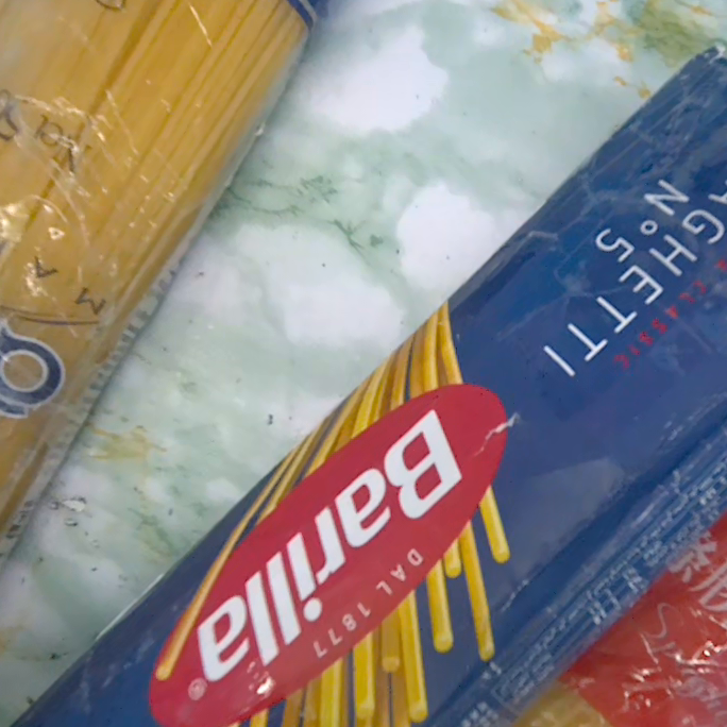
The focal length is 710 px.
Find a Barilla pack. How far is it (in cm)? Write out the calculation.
Location: (721, 273)
Edges: (269, 474), (512, 722)
Size in pixels = sqrt((512 - 269)**2 + (722 - 474)**2) = 347 px
True size ~ 6.8 cm
Distance = focal length * true size / size in pixels = 710 * 6.8 / 347 = 13.9 cm
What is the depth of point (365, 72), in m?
0.191
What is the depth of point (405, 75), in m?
0.191
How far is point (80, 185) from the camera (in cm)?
15.7
